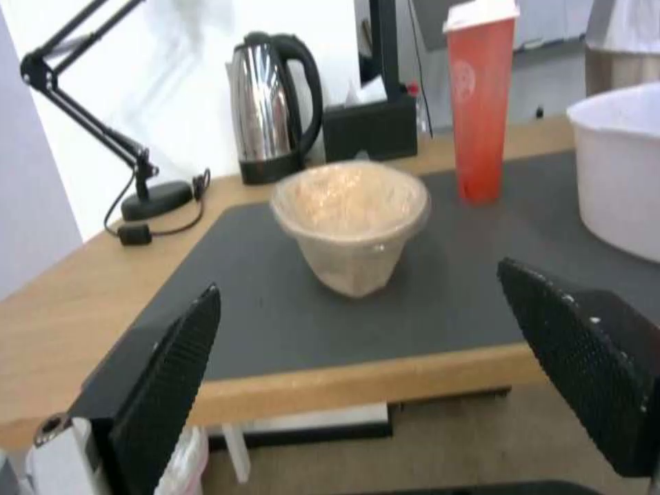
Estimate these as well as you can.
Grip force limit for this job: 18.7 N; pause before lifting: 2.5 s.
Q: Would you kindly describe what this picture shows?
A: Two dark gripper fingers are in front of a table holding a round bowl, a tall red cup, a white container, a shiny kettle, a black box and a black desk lamp.
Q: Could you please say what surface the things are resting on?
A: They are on a light wooden table partly covered by a dark grey mat.
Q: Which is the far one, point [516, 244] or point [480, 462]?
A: point [480, 462]
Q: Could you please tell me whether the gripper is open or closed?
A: The gripper is open.
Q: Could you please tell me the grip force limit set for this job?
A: 18.7 N
